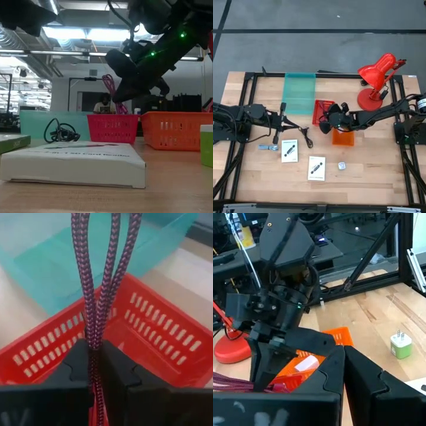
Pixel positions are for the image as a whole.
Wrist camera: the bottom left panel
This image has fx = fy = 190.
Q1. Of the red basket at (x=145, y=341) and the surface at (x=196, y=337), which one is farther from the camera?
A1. red basket at (x=145, y=341)

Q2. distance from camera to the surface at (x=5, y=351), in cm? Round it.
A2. 14

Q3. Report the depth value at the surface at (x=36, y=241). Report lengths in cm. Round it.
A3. 30

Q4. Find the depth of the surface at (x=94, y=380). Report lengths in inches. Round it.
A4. 4

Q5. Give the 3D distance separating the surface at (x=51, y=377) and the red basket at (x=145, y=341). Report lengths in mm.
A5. 161

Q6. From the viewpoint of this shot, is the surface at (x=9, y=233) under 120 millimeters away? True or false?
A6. False

